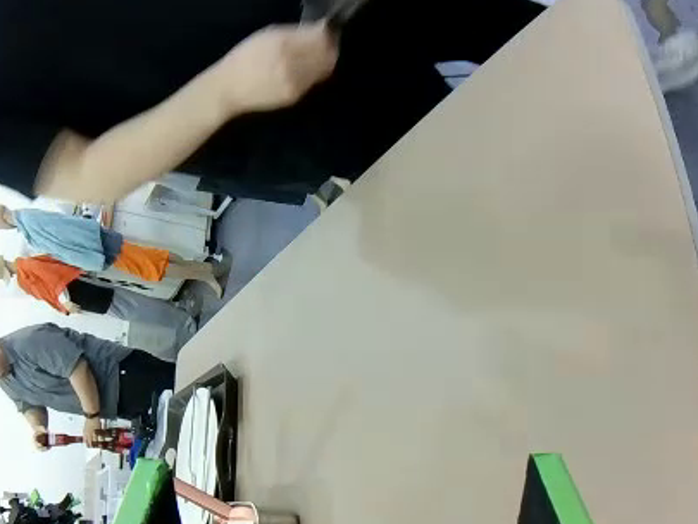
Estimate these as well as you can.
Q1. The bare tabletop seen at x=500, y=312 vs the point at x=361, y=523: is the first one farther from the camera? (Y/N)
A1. N

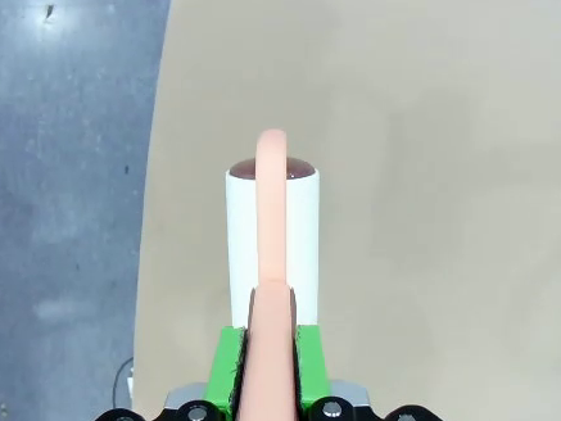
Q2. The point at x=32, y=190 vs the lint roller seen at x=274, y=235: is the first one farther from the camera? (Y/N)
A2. Y

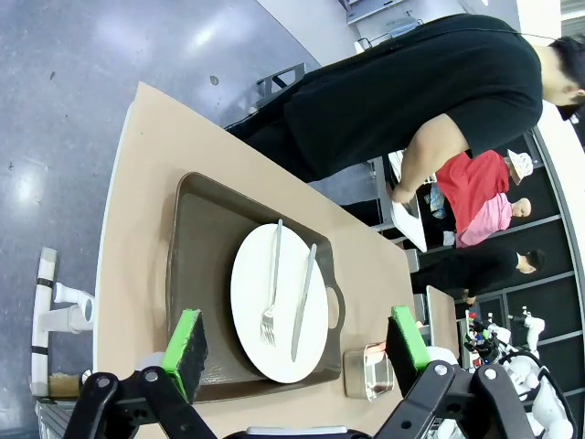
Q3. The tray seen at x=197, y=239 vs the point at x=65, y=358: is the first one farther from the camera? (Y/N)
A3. N

